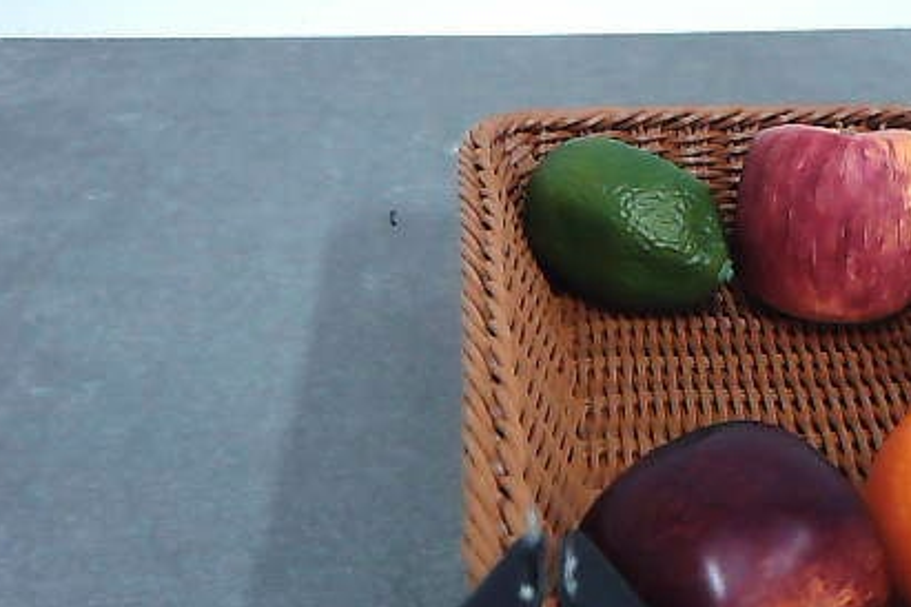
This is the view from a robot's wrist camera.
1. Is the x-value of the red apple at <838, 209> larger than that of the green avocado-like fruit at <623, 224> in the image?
Yes
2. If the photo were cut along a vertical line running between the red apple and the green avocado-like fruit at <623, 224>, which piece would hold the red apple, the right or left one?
Right
